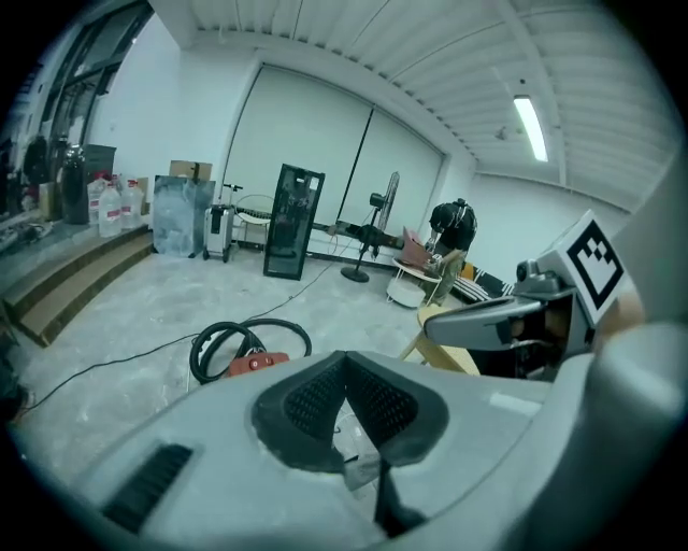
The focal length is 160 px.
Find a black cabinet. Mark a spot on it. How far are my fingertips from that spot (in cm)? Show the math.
Where the fingertips would meet: pixel (356, 345), depth ≈ 11.0 cm
Black cabinet: pixel (289, 221), depth ≈ 143.5 cm
Ahead = object depth - fingertip depth = 143.5 - 11.0 = 132.5 cm
Right of the fingertips ≈ -52.8 cm
Down from the fingertips ≈ -51.7 cm
Total distance = sqrt(ahead^2 + right^2 + down^2) = sqrt(132.5^2 + (-52.8)^2 + (-51.7)^2) = 151.7 cm
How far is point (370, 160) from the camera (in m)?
2.390
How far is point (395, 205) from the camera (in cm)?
288.1
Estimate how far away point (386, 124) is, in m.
2.172
